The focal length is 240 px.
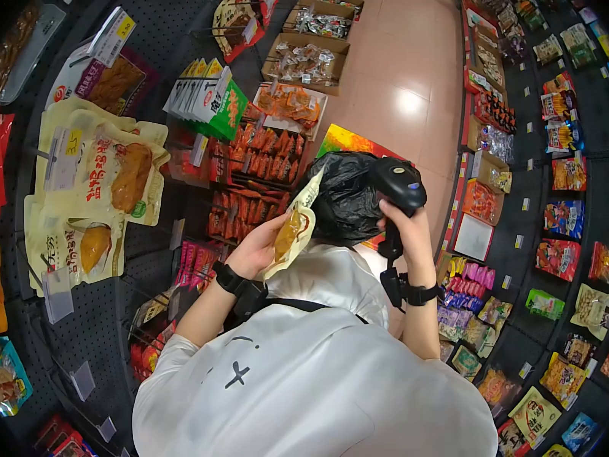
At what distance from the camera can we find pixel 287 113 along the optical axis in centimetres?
111.6

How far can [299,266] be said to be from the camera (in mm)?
461

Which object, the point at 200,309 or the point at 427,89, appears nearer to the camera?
the point at 200,309

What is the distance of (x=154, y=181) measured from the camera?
1.079 ft

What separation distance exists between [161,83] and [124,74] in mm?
166

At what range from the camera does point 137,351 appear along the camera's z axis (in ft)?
1.602

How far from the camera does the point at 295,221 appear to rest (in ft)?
1.089

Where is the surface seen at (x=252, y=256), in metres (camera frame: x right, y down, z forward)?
(-0.085, 0.046, 0.379)

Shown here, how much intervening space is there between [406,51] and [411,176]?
5.069 ft

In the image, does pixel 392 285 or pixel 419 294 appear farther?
pixel 392 285

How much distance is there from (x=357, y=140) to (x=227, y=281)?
541 mm

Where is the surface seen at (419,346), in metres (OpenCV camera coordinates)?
(0.193, 0.198, 0.323)

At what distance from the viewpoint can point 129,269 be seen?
1.692 ft

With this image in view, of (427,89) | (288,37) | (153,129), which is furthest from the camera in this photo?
(427,89)

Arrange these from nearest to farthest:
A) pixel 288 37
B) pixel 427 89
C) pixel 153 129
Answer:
pixel 153 129 → pixel 288 37 → pixel 427 89

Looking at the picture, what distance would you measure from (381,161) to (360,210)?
14.04 inches

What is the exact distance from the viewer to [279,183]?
1.016 meters

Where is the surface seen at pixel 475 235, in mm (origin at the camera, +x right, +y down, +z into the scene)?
(1039, 45, 1144)

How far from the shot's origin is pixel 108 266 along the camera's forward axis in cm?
33.1

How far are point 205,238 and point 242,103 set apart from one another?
2.265 ft

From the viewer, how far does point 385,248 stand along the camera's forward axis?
0.389 metres

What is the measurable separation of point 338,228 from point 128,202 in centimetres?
50.5
